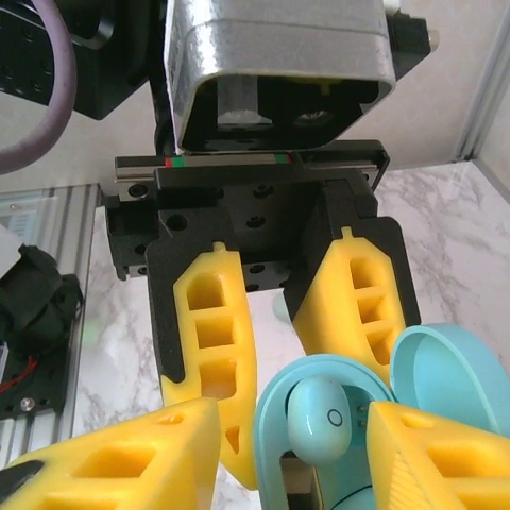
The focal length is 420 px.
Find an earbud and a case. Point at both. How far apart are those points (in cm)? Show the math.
Earbud: pixel (323, 415), depth ≈ 10.0 cm
Case: pixel (272, 420), depth ≈ 10.7 cm
Difference in the image plane ≈ 1.3 cm
Depth difference = 10.7 - 10.0 = 0.7 cm
Straight-line distance = √(difference in the image plane² + depth difference²) = √(1.3² + 0.7²) = 1.5 cm
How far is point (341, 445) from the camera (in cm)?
9.9
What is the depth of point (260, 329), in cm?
54.9
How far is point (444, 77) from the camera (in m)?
0.746
